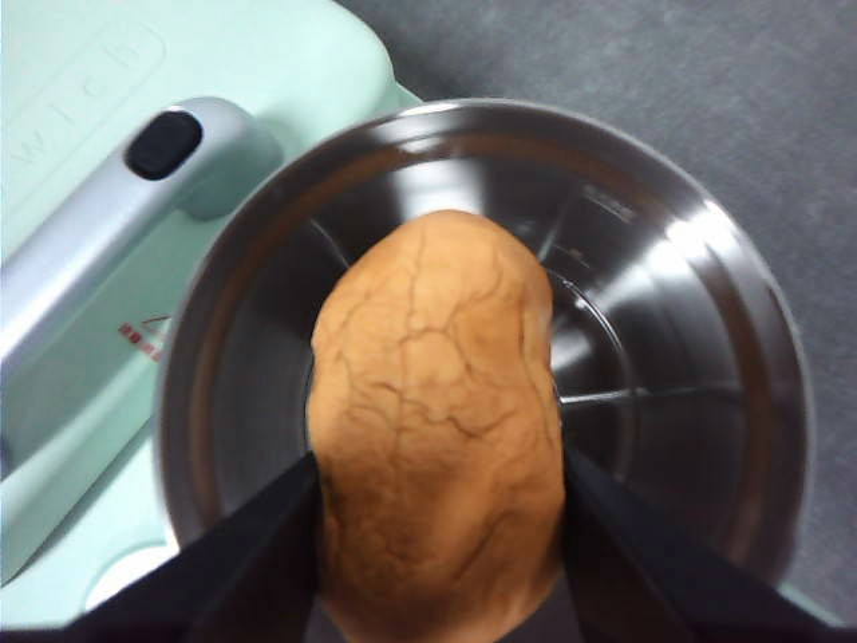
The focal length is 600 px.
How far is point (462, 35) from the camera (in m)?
0.32
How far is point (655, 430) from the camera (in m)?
0.18
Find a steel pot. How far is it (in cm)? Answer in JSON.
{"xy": [696, 336], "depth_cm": 16.5}
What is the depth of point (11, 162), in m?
0.21
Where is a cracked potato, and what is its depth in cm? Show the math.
Pixel: (435, 429)
Opposite edges: (308, 438), (560, 419)
Span in the image = √((560 − 308)² + (438 − 419)²) = 253 px
Real span ≈ 4.5 cm
Depth = focal length × real span / span in the image = 600 × 4.5 / 253 = 10.7 cm
